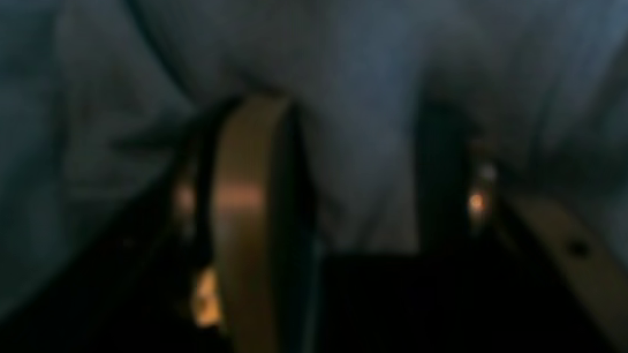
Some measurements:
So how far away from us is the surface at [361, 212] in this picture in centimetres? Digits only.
11.0
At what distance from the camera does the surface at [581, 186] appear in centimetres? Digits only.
11.1
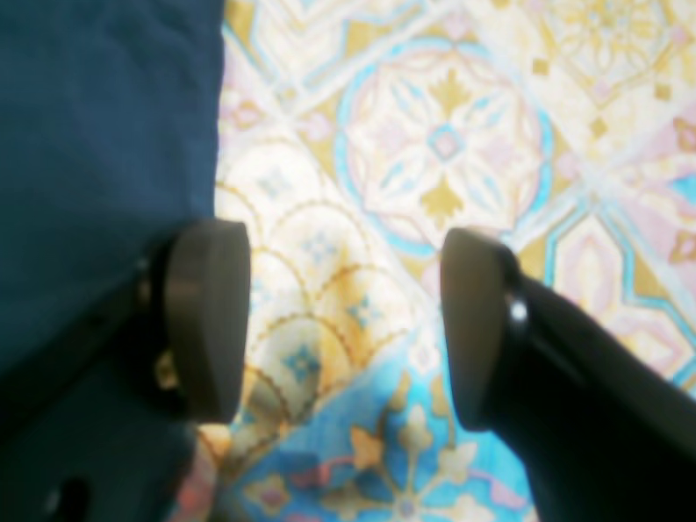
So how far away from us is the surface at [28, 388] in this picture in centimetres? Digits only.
6.3
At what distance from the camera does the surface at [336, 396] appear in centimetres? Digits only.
16.0
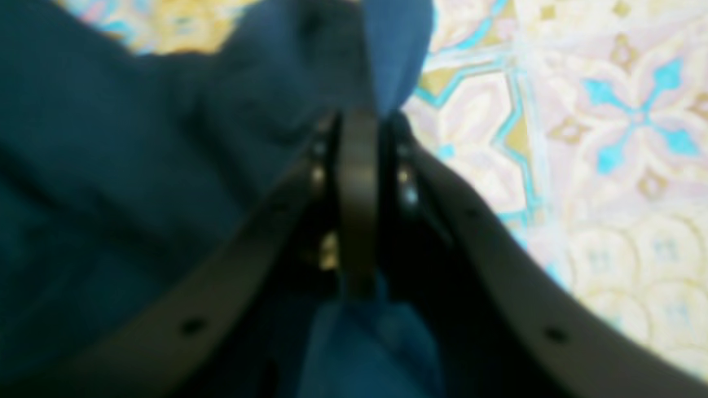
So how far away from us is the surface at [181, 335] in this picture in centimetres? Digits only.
5.7
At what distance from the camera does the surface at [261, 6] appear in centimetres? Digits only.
20.1
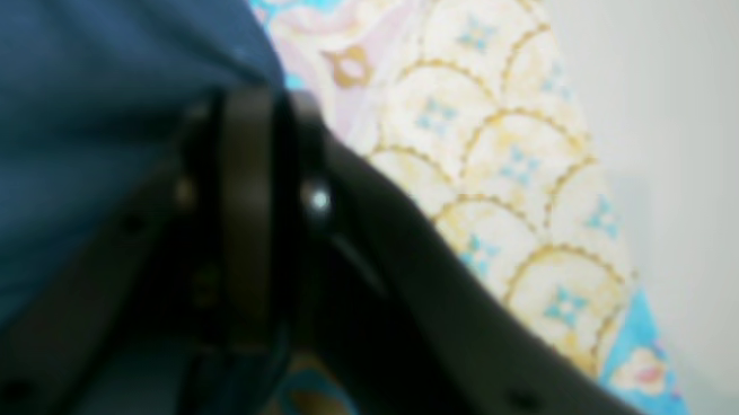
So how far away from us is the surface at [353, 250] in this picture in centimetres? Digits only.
8.5
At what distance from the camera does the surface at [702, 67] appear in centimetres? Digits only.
20.2
